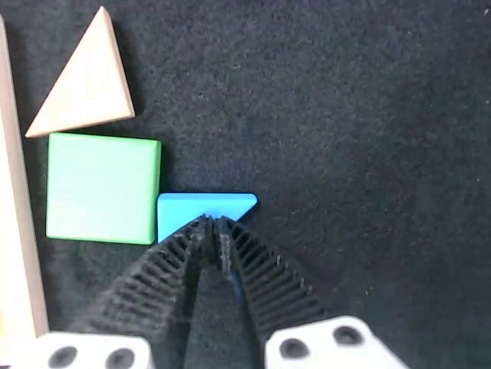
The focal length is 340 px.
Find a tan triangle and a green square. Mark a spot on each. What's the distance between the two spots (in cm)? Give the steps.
Tan triangle: pixel (89, 95), depth ≈ 11.9 cm
Green square: pixel (103, 178), depth ≈ 11.9 cm
Offset across the image ≈ 2.9 cm
Depth offset = 11.9 - 11.9 = 0.0 cm
Straight-line distance = √(offset across the image² + depth offset²) = √(2.9² + 0.0²) = 2.9 cm
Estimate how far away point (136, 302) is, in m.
0.09
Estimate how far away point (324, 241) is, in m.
0.14
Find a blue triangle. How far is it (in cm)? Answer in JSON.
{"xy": [178, 209], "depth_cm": 12.3}
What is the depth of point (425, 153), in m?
0.13
